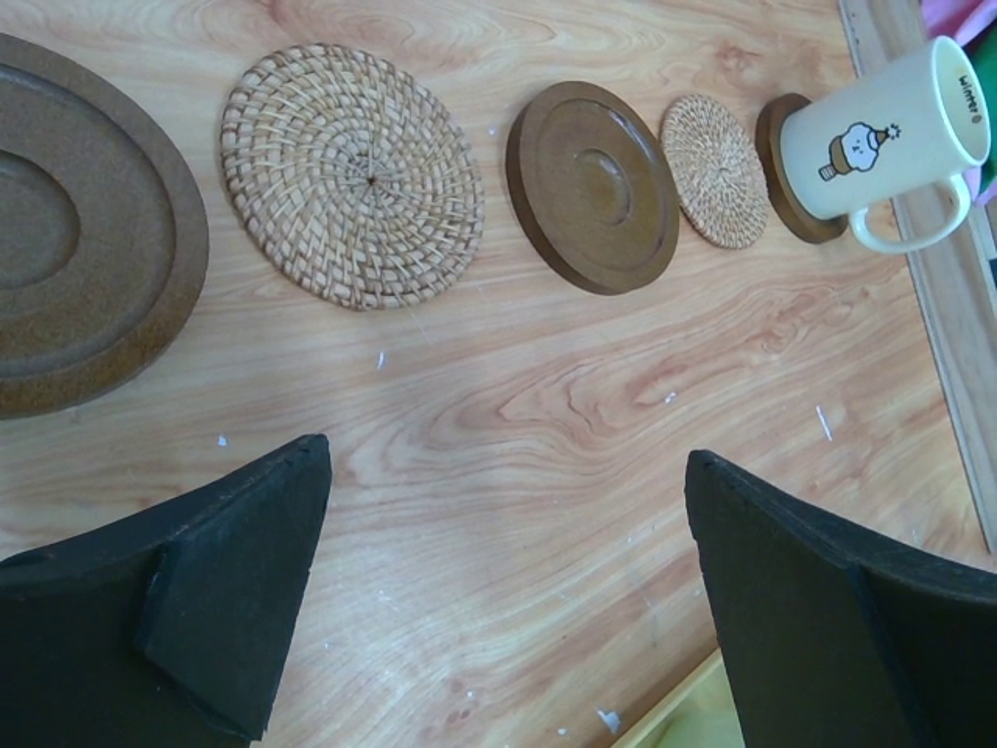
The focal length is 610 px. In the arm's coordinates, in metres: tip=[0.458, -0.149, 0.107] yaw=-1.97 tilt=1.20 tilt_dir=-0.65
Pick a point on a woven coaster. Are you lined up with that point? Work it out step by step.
Woven coaster: at (354, 178)
Where the gripper would land if it went straight down: (368, 479)
Gap right in the picture ≈ -0.020 m
Gap up in the picture ≈ 0.113 m
Picture right, in the arm's axes = (cos(yaw), sin(yaw)) = (cos(-1.97), sin(-1.97)) = (-0.389, -0.921)
Picture up, in the arm's axes = (-sin(yaw), cos(yaw)) = (0.921, -0.389)
Move = gap right * picture right + gap up * picture up = -0.020 * (-0.389, -0.921) + 0.113 * (0.921, -0.389) = (0.112, -0.026) m
New position = tip + move = (0.458, -0.149) + (0.112, -0.026) = (0.570, -0.175) m
Length of the move = sqrt(0.112^2 + (-0.026)^2) = 0.115 m
Lined up (within 0.02 m)? 0.115 >= 0.02, so no
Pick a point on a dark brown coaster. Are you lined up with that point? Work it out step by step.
Dark brown coaster: at (807, 226)
Where the gripper would land if it went straight down: (368, 479)
Gap right in the picture ≈ 0.302 m
Gap up in the picture ≈ 0.199 m
Picture right, in the arm's axes = (cos(yaw), sin(yaw)) = (cos(-1.97), sin(-1.97)) = (-0.389, -0.921)
Picture up, in the arm's axes = (-sin(yaw), cos(yaw)) = (0.921, -0.389)
Move = gap right * picture right + gap up * picture up = 0.302 * (-0.389, -0.921) + 0.199 * (0.921, -0.389) = (0.066, -0.356) m
New position = tip + move = (0.458, -0.149) + (0.066, -0.356) = (0.524, -0.505) m
Length of the move = sqrt(0.066^2 + (-0.356)^2) = 0.362 m
Lined up (within 0.02 m)? 0.362 >= 0.02, so no
